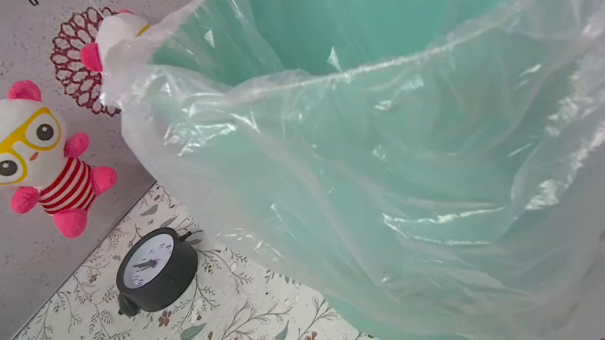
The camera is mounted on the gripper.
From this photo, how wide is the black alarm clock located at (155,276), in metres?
0.097
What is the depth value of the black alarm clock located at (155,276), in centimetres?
44.3
